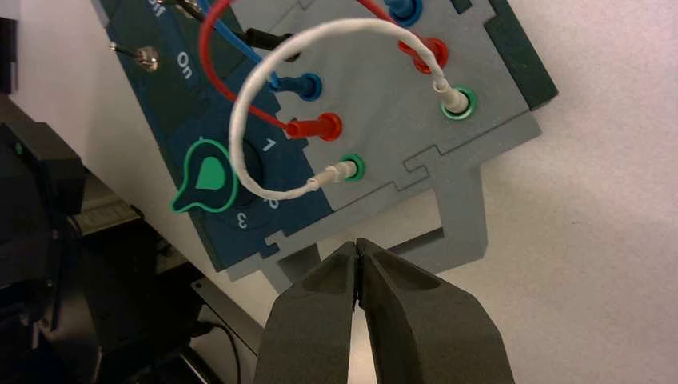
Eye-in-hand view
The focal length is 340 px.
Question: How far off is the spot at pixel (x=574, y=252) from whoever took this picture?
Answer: 19.6 cm

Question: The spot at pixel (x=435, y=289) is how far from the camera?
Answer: 8.9 cm

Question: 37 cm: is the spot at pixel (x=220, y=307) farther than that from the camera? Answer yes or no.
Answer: yes

